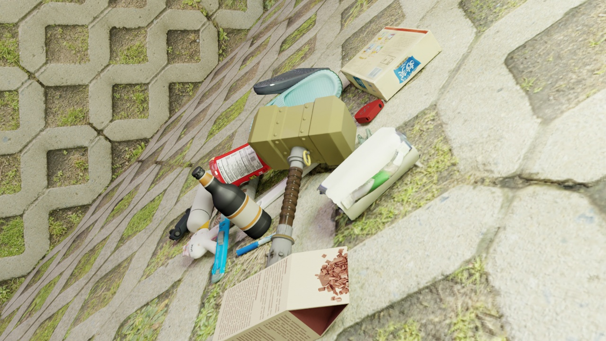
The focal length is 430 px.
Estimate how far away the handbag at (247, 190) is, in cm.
103.2
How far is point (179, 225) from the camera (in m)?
1.135
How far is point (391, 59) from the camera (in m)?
0.923
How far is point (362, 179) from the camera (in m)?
0.605
